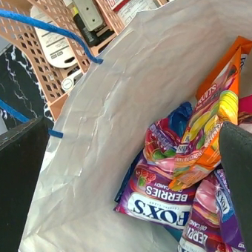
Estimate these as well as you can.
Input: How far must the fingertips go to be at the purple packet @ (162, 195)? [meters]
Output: 0.237
